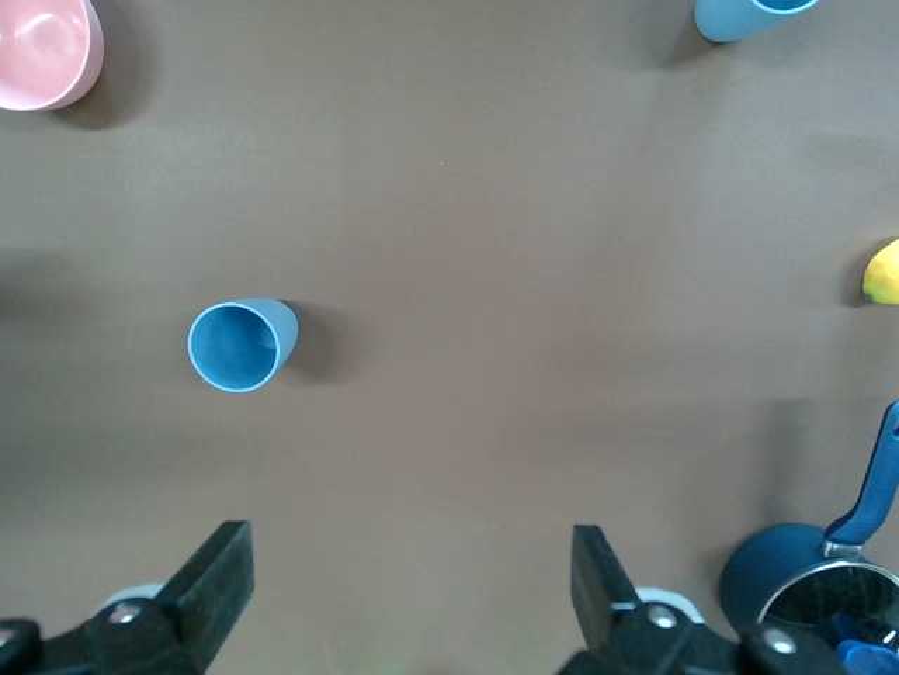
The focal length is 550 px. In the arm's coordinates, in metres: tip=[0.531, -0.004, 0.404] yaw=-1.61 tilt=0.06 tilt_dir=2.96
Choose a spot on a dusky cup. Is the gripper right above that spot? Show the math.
Dusky cup: at (238, 345)
Spot straight below the gripper: (442, 328)
Offset right in the image ≈ -0.197 m
Offset up in the image ≈ -0.009 m
Image right, in the arm's axes = (cos(yaw), sin(yaw)) = (cos(-1.61), sin(-1.61)) = (-0.039, -0.999)
Image up, in the arm's axes = (-sin(yaw), cos(yaw)) = (0.999, -0.039)
Move = offset right × image right + offset up × image up = -0.197 × (-0.039, -0.999) + (-0.009) × (0.999, -0.039) = (-0.001, 0.197) m
New position = tip + move = (0.531, -0.004) + (-0.001, 0.197) = (0.530, 0.193) m
Length of the move = √((-0.001)² + 0.197²) = 0.197 m
Lined up (within 0.02 m)? 0.197 ≥ 0.02, so no
